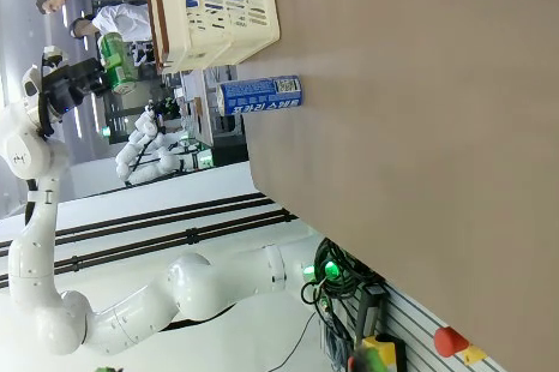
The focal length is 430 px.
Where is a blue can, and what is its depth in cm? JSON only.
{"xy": [271, 94], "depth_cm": 66.2}
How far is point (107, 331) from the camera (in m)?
0.97
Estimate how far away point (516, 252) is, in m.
0.29
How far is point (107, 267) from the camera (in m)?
1.79
